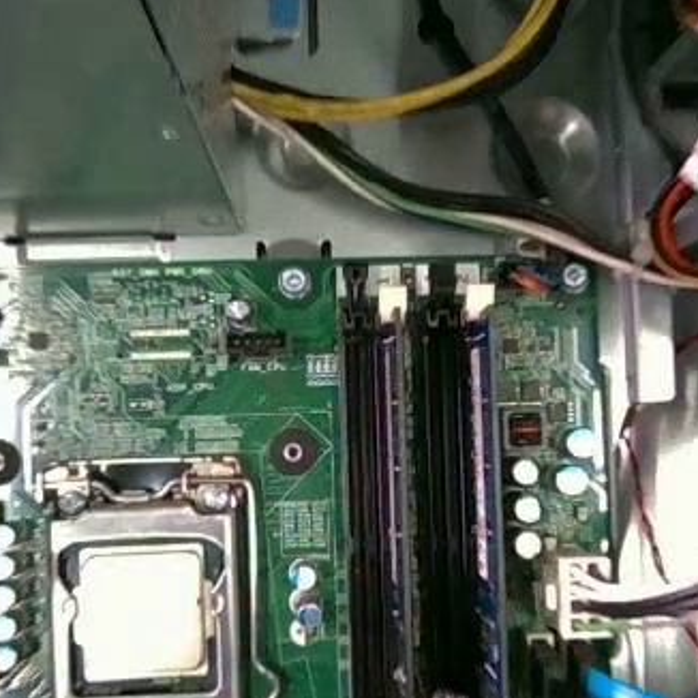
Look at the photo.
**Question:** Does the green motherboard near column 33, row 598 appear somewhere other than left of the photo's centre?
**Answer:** no

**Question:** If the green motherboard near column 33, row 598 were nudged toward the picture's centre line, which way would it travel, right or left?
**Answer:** right

